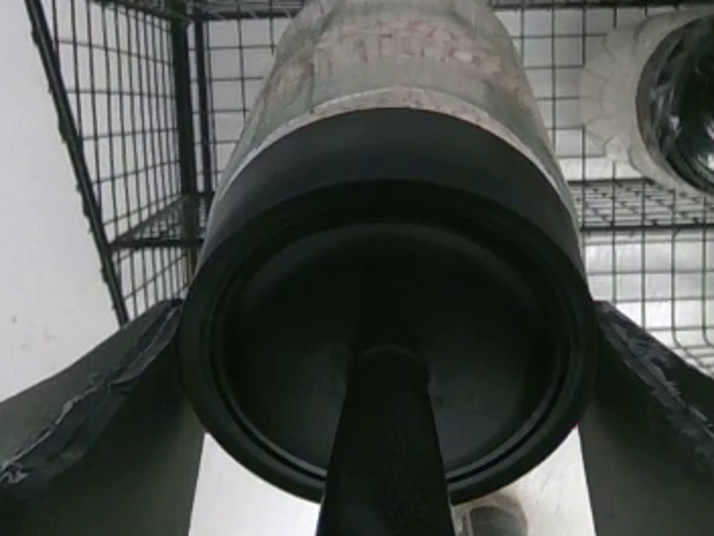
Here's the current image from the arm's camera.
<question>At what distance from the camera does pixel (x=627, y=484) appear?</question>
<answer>about 110 millimeters</answer>
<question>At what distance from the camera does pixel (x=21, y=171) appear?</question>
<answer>about 415 millimeters</answer>
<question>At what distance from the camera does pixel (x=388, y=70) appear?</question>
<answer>about 146 millimeters</answer>
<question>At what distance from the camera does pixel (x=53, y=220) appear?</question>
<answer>about 419 millimeters</answer>
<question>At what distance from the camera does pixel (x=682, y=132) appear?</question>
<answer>about 256 millimeters</answer>
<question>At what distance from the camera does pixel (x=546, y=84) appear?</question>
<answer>about 393 millimeters</answer>
